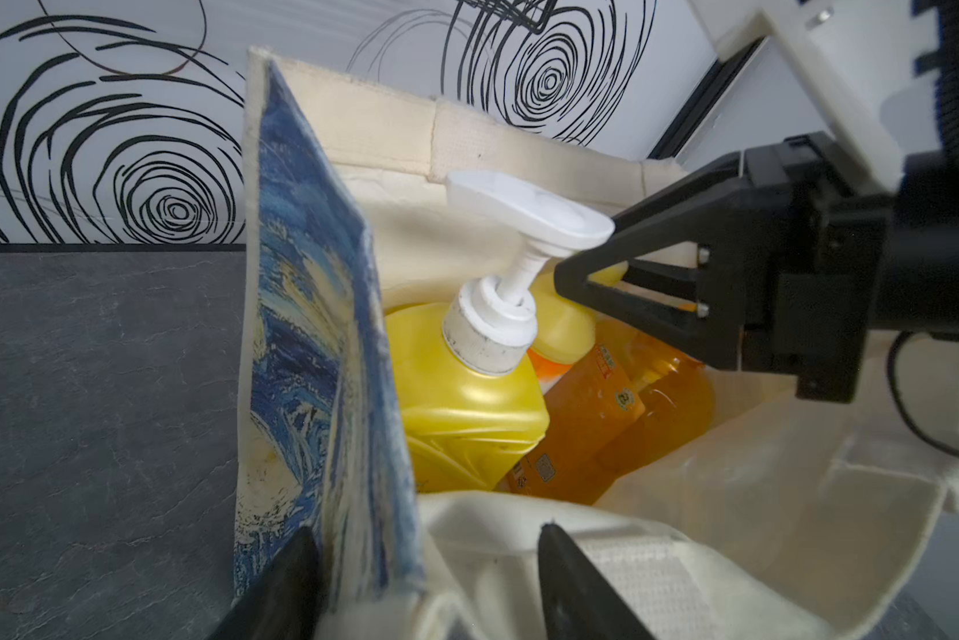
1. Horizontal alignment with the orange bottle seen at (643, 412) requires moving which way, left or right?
The orange bottle seen at (643, 412)? right.
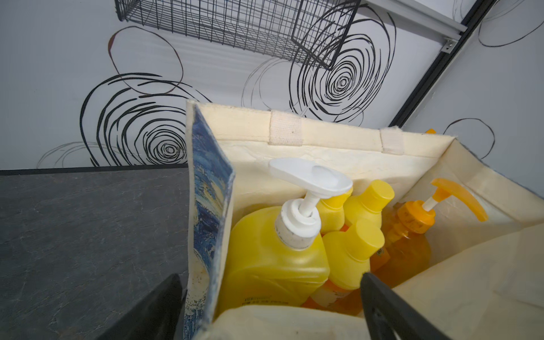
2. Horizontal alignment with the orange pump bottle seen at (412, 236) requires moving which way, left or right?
The orange pump bottle seen at (412, 236)? right.
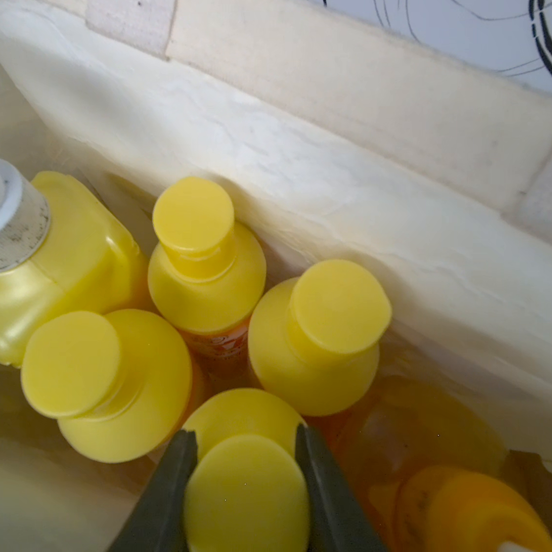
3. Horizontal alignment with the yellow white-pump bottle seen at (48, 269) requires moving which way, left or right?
The yellow white-pump bottle seen at (48, 269)? left.
